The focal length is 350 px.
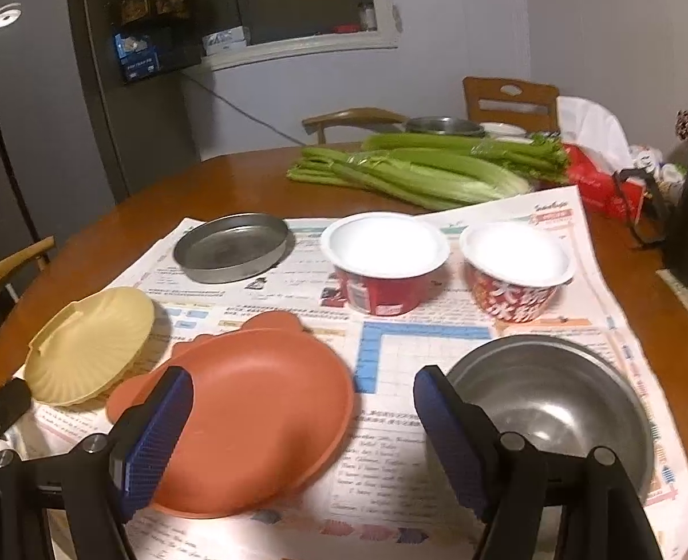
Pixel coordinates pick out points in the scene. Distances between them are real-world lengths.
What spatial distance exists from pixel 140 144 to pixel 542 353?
47.81 inches

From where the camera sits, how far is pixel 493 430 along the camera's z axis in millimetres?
80

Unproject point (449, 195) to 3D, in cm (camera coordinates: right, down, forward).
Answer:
(13.1, -10.3, 41.1)

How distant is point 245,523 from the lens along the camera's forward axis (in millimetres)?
156

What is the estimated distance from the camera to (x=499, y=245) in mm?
312

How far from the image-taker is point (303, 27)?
3.775ft

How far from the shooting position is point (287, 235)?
0.38 m

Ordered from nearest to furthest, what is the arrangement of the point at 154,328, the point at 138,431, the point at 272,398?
1. the point at 138,431
2. the point at 272,398
3. the point at 154,328

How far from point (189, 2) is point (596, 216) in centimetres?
147.0

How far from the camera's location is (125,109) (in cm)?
85.7

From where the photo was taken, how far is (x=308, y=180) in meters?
0.57

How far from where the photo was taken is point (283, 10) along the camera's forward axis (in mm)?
1106

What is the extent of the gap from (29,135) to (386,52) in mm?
1348

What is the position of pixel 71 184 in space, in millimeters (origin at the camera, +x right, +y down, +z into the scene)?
(-832, -299, 813)

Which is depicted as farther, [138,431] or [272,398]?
[272,398]

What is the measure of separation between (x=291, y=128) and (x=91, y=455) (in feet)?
4.90

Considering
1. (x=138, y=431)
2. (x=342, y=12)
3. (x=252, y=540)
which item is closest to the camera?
(x=138, y=431)

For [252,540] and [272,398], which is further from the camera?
[272,398]

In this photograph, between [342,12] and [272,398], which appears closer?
[272,398]

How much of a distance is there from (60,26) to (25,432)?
1.02m

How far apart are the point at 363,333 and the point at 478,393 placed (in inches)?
4.21

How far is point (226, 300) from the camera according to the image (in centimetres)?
31.9

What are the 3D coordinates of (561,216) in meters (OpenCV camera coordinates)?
(0.255, -0.072, 0.347)
